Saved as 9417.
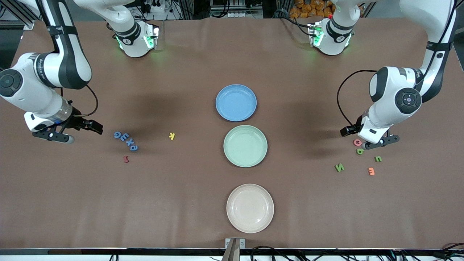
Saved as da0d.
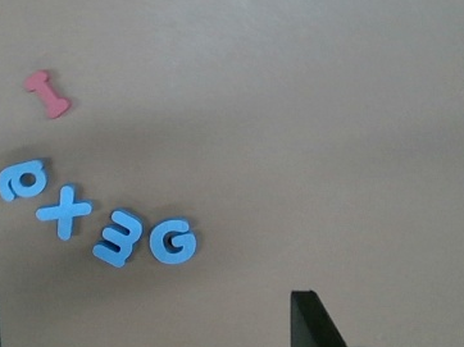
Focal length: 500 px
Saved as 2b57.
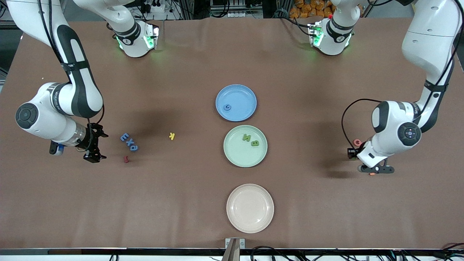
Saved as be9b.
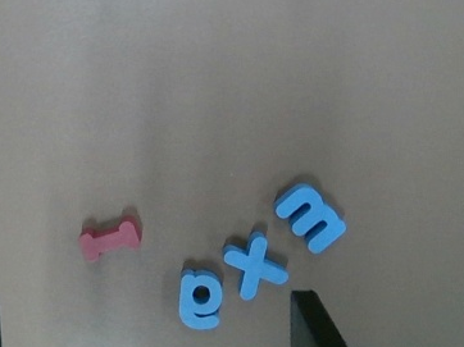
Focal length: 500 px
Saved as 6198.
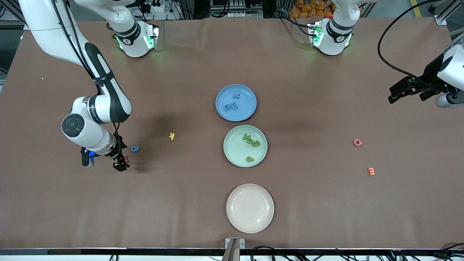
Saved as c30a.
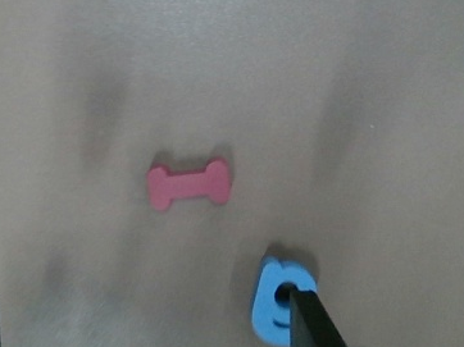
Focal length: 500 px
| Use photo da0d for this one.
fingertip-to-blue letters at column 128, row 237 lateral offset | 2.2cm to the left |
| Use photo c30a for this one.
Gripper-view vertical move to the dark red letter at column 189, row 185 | up |
